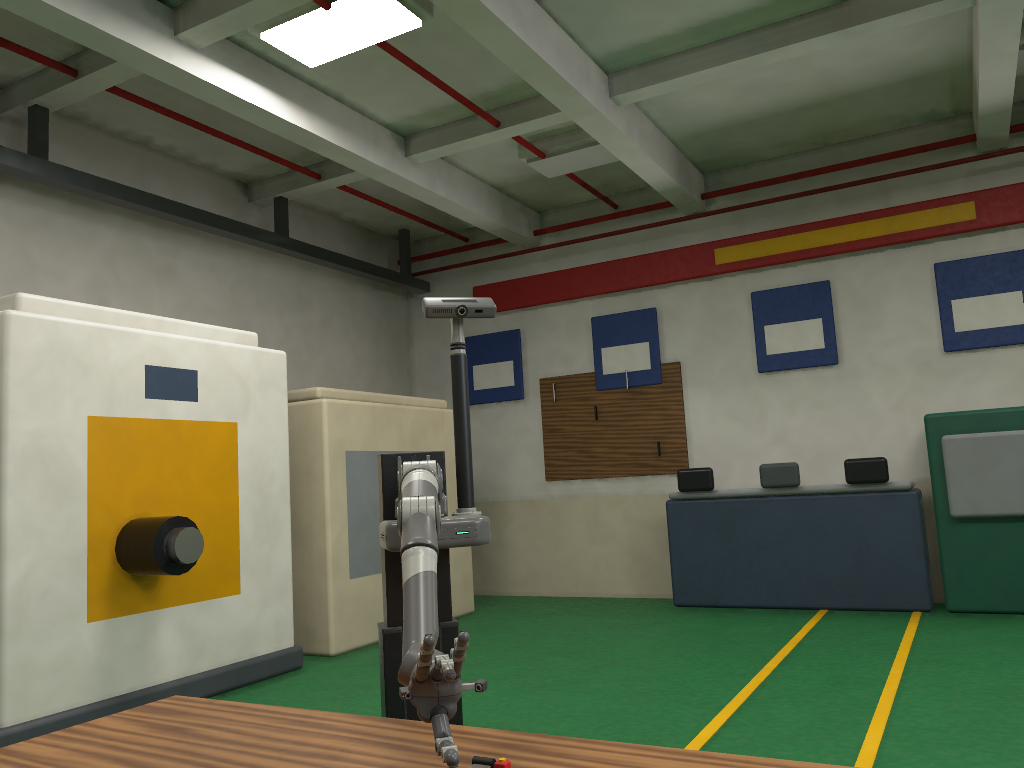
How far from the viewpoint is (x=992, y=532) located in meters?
6.905

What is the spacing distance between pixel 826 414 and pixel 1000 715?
424.1cm

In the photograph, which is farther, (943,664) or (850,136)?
(850,136)

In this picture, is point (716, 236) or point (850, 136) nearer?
point (850, 136)

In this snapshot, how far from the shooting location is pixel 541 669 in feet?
19.106

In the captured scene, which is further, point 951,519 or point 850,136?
point 850,136

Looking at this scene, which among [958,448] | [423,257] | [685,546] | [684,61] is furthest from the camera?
[423,257]

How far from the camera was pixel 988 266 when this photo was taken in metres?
7.547

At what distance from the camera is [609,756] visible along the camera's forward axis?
160.8cm

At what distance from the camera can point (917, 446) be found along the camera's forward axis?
7762mm

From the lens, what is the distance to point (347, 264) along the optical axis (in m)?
9.088

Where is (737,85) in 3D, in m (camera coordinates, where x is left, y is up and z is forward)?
(-1.888, 2.499, 6.942)

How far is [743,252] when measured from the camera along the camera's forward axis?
8558 mm

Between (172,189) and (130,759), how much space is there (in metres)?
6.845

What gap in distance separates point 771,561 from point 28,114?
284.55 inches

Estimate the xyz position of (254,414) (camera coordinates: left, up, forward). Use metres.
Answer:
(1.918, -0.227, 6.177)

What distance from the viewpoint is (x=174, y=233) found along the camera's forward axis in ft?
25.008

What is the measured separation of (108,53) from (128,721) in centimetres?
450.1

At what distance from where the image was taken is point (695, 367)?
8.847 metres

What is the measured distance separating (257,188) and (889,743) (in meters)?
7.285

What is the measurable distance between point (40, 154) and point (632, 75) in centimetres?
450.9

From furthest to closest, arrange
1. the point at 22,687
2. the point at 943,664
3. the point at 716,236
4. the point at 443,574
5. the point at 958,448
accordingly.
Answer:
the point at 716,236, the point at 958,448, the point at 943,664, the point at 22,687, the point at 443,574

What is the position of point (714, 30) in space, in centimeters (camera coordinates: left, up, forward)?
(-147.8, 258.0, 605.3)
